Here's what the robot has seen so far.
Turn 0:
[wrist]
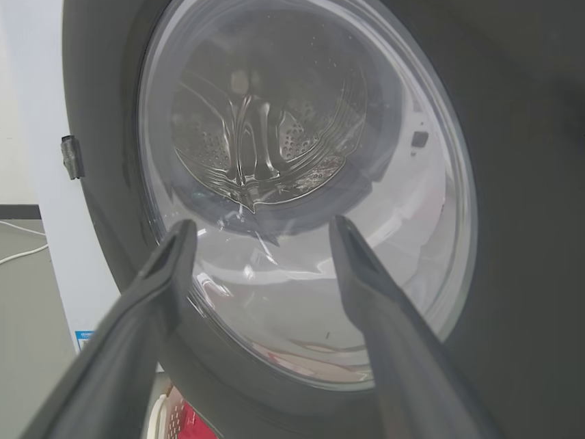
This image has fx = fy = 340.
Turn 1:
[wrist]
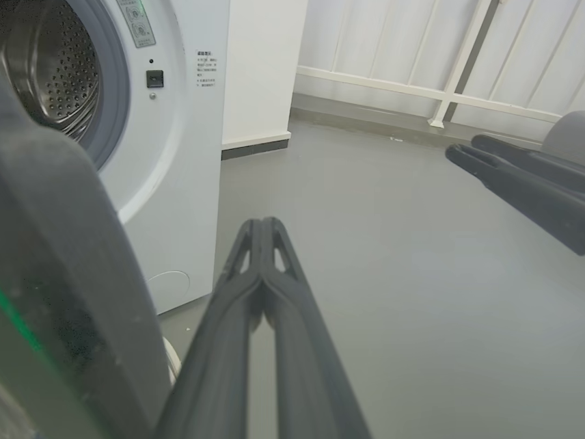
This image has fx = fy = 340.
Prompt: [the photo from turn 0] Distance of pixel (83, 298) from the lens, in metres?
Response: Approx. 0.49 meters.

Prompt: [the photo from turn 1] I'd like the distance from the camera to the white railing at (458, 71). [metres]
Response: Approx. 1.68 meters.

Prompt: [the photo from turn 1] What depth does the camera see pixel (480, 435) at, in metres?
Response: Approx. 0.62 meters.

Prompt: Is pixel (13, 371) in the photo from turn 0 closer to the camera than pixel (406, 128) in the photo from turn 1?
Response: Yes.

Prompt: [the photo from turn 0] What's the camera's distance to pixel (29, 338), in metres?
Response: Approx. 0.66 meters.

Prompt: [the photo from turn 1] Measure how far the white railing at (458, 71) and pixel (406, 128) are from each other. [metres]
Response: Approx. 0.36 meters.

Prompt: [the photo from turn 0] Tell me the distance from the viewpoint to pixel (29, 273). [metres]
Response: Approx. 0.81 meters.

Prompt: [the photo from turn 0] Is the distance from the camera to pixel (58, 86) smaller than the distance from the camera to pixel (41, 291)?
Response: Yes.

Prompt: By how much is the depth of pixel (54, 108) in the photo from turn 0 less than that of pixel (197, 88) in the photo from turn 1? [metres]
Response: 0.10 meters.

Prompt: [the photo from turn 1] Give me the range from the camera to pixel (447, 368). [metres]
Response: Approx. 0.72 meters.

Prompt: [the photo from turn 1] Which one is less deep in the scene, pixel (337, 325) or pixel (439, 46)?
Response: Pixel (337, 325).

